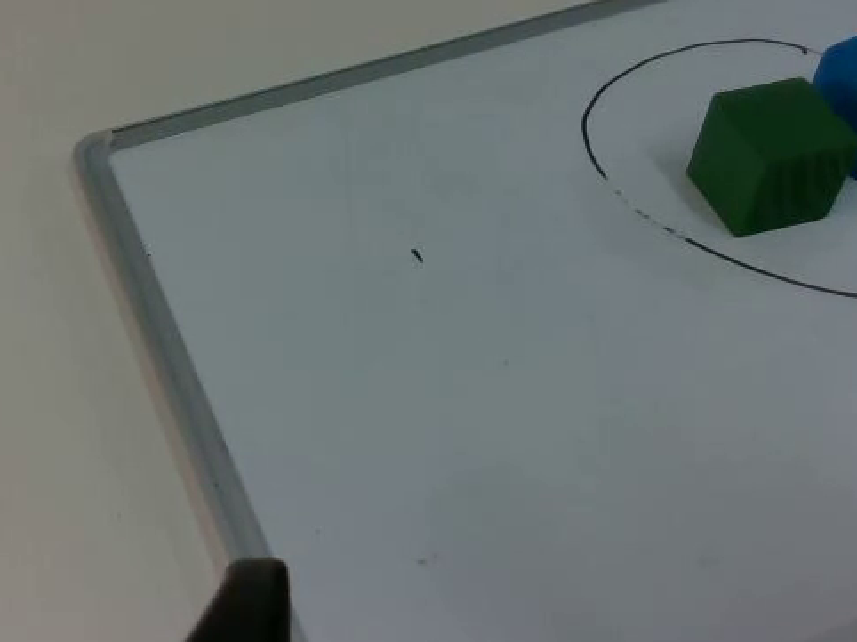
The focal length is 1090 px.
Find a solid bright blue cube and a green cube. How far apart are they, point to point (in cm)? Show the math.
Solid bright blue cube: pixel (847, 80), depth ≈ 53.2 cm
Green cube: pixel (776, 153), depth ≈ 49.3 cm
Gap in the image plane ≈ 6.5 cm
Depth gap = 53.2 − 49.3 = 3.9 cm
Total distance = √(gap in the image plane² + depth gap²) = √(6.5² + 3.9²) = 7.6 cm
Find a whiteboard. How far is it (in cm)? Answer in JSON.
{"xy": [546, 429], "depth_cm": 45.7}
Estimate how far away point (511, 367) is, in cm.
48.0
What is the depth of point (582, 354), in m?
0.484
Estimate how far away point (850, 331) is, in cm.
48.8
